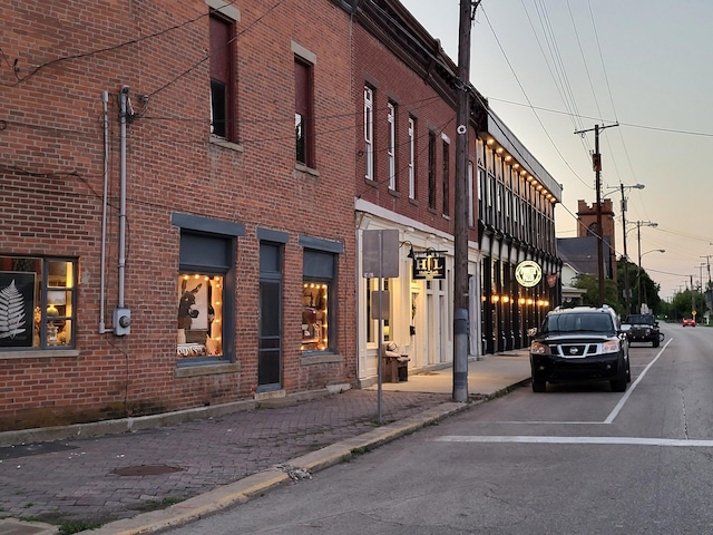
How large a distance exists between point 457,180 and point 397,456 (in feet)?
25.4

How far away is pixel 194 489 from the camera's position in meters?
7.80

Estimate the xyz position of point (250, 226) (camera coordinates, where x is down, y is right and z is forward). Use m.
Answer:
(-0.71, -1.84, 14.00)

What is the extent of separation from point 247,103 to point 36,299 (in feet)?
17.2

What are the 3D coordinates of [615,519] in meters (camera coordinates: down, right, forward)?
(2.03, 2.08, 6.50)

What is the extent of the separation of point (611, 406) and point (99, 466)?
9.48 m

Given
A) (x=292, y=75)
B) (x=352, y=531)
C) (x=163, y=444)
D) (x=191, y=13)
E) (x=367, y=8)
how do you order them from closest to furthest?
(x=352, y=531) < (x=163, y=444) < (x=191, y=13) < (x=292, y=75) < (x=367, y=8)

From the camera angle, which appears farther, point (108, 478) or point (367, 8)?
point (367, 8)

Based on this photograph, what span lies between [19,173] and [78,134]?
1.02 m

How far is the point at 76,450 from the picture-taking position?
964cm

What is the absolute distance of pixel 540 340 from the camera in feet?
57.9

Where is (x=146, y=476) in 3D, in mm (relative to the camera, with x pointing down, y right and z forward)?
(2157, -2168, 8336)

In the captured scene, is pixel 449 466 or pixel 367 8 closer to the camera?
pixel 449 466

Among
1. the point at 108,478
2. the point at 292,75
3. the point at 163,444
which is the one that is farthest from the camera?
the point at 292,75

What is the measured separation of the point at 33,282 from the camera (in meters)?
10.5

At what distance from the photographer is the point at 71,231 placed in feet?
35.3

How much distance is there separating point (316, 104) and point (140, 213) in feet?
19.1

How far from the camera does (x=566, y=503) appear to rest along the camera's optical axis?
280 inches

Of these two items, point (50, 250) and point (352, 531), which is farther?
point (50, 250)

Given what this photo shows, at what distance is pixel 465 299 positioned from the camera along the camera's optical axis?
1630 centimetres

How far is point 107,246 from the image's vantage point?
1114 cm

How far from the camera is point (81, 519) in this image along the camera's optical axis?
657 cm

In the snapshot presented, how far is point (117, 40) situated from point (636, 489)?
29.0 ft
